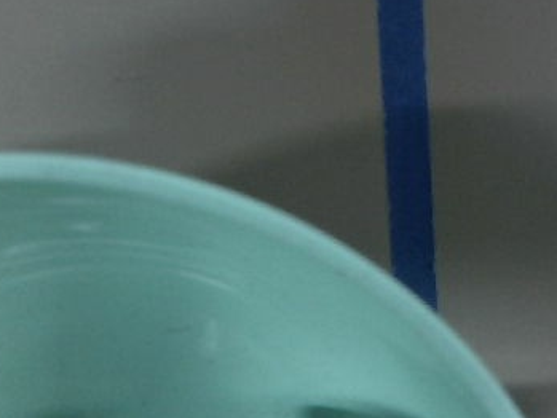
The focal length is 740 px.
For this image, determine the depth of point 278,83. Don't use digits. one hundred fifty-seven millimetres
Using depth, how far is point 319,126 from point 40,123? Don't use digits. fifty-nine millimetres
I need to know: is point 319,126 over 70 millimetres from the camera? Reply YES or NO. YES
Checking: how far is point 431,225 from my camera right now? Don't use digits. one hundred sixty-one millimetres
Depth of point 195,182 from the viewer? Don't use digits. one hundred forty-six millimetres
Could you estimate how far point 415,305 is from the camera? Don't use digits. one hundred fifty-three millimetres
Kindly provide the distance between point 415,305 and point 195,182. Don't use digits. fifty-two millimetres
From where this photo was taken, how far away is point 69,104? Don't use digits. one hundred fifty-nine millimetres
